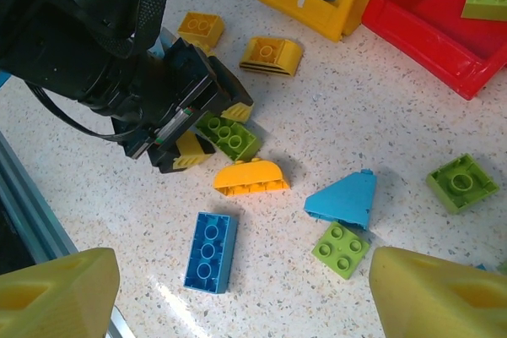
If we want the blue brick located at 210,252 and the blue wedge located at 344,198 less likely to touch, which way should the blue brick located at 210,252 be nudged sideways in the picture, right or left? left
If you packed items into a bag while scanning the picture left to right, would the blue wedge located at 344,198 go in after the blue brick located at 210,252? yes
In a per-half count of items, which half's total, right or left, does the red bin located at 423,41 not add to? left
